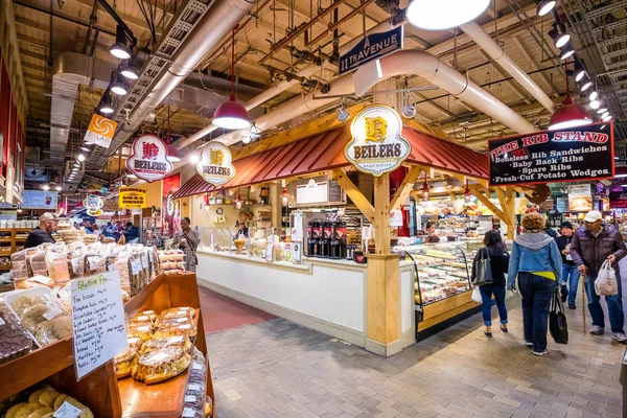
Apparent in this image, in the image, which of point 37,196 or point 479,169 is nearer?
point 479,169

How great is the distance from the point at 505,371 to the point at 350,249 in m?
2.55

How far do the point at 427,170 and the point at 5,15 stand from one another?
6.85m

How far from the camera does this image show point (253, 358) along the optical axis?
442cm

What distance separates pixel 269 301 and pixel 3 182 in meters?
4.85

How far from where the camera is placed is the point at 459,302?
19.1 ft

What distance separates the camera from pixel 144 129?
1172cm

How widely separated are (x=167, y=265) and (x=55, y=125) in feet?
23.9

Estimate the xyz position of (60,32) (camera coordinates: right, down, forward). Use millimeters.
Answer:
(-4651, -3232, 5992)

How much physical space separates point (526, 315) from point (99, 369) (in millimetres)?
5318

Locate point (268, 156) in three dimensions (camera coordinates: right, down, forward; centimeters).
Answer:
(-100, -116, 716)

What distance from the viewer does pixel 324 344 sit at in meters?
4.89

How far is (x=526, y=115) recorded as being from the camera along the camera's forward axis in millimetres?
10281

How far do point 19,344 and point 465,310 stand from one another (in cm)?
643

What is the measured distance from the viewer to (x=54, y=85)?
5906 millimetres

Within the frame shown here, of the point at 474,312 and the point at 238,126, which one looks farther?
the point at 474,312

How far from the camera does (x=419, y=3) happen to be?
2.41 m

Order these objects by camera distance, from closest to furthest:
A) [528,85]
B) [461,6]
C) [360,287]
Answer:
1. [461,6]
2. [360,287]
3. [528,85]

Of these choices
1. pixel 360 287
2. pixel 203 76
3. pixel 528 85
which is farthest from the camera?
pixel 203 76

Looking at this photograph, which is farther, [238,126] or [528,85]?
[528,85]

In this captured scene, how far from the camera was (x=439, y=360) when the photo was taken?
171 inches

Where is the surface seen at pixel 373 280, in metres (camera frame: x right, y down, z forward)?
(0.86, 1.02, 4.66)

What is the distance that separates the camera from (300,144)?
6.25 meters
